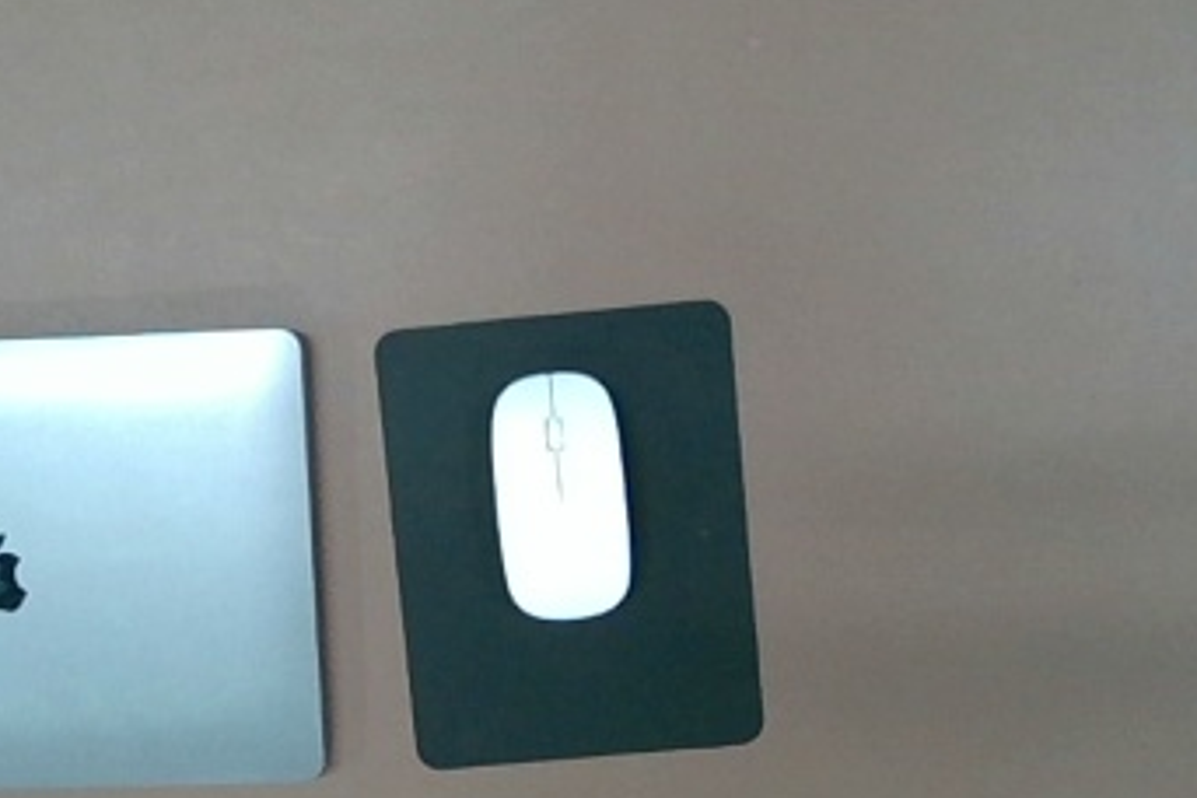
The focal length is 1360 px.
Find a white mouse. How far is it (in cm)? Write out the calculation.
Position in the image: (554, 435)
Endpoints: (550, 372), (571, 616)
Size in pixels = √((571 - 550)² + (616 - 372)²) = 245 px
Real size ≈ 11.2 cm
Distance = focal length × real size / size in pixels = 1360 × 11.2 / 245 = 62.2 cm
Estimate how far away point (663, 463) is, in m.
0.630
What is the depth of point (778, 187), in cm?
61.9
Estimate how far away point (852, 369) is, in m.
0.625
